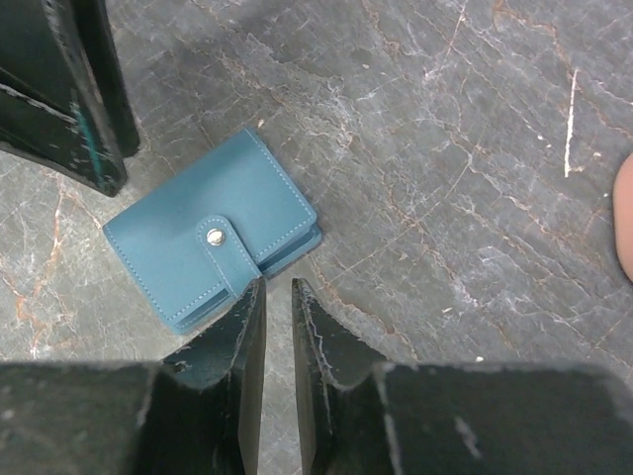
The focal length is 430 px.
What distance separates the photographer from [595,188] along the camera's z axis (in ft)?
0.878

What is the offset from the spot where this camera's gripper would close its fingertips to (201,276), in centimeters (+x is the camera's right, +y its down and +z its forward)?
(-5.0, 0.4, 8.3)

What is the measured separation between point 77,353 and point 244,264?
118mm

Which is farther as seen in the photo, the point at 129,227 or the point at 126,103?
the point at 129,227

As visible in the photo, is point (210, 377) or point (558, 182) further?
point (558, 182)

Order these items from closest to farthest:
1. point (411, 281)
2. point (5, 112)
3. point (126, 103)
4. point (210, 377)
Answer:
1. point (210, 377)
2. point (5, 112)
3. point (126, 103)
4. point (411, 281)

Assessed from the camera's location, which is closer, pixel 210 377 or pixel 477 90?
pixel 210 377

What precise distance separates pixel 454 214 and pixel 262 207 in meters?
0.115

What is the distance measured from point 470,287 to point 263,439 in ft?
0.489

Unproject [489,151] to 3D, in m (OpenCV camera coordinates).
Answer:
(0.104, -0.052, 0.268)

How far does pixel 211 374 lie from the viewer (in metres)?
0.069

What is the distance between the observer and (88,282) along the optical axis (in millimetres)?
249

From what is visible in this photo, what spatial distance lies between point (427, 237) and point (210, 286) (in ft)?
0.428

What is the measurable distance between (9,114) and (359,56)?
0.649 feet

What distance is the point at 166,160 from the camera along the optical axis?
0.850ft

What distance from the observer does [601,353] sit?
0.841 feet

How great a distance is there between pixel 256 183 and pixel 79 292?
12.7 cm

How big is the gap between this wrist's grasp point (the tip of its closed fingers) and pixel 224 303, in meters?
0.104

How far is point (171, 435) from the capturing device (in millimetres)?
40

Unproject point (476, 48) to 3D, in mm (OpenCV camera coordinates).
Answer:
(99, -118, 275)

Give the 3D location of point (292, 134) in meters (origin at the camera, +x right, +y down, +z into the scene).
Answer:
(-0.015, -0.064, 0.264)

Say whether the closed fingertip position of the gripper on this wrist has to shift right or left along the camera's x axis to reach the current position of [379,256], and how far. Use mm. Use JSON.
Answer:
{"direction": "right", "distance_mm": 50}

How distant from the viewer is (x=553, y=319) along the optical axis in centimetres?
25.7

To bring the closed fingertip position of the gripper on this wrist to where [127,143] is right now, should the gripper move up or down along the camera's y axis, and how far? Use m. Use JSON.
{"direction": "up", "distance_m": 0.065}

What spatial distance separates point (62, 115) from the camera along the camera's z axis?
15.9cm

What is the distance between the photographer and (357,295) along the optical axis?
25.4 cm

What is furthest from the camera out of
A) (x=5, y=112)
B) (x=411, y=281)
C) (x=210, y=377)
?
(x=411, y=281)
